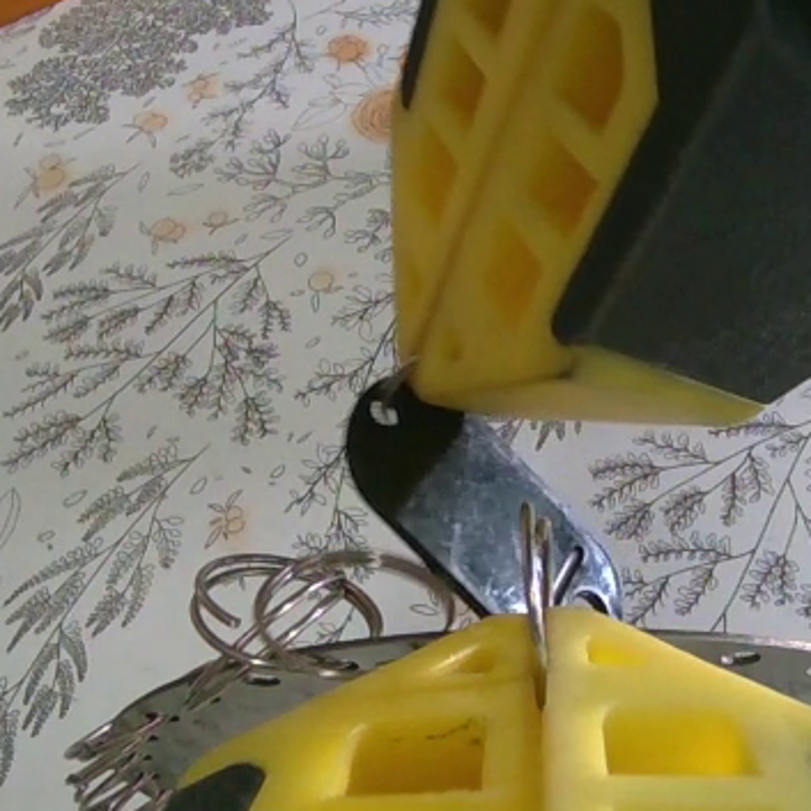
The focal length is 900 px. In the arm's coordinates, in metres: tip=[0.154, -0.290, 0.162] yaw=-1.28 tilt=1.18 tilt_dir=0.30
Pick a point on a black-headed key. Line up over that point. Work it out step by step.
Black-headed key: pixel (439, 479)
Going straight down, the gripper lands: below the image
Error right in the image ≈ -0.012 m
Error up in the image ≈ 0.025 m
Image right, in the arm's axes = (cos(yaw), sin(yaw)) = (cos(-1.28), sin(-1.28)) = (0.287, -0.958)
Image up, in the arm's axes = (-sin(yaw), cos(yaw)) = (0.958, 0.287)
Move = error right × image right + error up × image up = -0.012 × (0.287, -0.958) + 0.025 × (0.958, 0.287) = (0.021, 0.019) m
Goal = tip + move = (0.154, -0.290) + (0.021, 0.019) = (0.175, -0.271) m
Length of the move = √(0.021² + 0.019²) = 0.028 m
Already lined up (within 0.02 m)? 0.028 ≥ 0.02, so no
